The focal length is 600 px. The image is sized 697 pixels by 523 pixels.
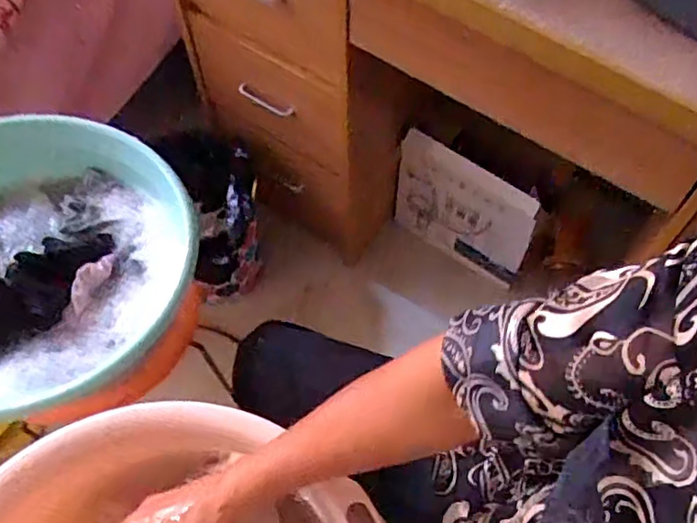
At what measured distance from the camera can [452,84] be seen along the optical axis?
2.554 ft

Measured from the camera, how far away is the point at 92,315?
26.43 inches

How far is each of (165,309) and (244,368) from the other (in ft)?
0.363

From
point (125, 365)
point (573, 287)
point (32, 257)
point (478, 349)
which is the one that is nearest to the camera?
point (573, 287)

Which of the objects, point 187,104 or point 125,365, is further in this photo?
point 187,104

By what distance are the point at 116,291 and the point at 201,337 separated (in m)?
0.516

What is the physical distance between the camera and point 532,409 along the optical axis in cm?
34.5

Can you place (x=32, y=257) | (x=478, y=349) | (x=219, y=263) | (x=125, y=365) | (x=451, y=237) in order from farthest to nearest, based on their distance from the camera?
(x=451, y=237), (x=219, y=263), (x=32, y=257), (x=125, y=365), (x=478, y=349)

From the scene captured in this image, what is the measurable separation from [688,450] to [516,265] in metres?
1.028

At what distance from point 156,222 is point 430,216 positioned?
26.61 inches

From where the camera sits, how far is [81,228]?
74.1 centimetres

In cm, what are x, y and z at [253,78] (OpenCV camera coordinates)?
(-14.6, -28.8, 103.3)

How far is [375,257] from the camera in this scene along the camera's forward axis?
4.409 feet

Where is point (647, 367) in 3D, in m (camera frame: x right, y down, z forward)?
(0.145, 0.051, 0.270)

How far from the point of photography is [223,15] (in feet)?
3.211

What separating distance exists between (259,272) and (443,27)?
28.07 inches

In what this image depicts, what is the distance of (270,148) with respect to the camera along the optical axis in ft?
3.768

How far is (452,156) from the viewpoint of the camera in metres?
1.119

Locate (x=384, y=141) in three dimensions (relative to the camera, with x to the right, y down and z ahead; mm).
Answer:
(72, -215, 1137)

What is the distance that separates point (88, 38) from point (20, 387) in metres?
0.694

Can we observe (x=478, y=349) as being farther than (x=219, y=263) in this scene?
No

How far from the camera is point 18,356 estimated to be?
0.634 meters

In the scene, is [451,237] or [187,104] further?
[451,237]
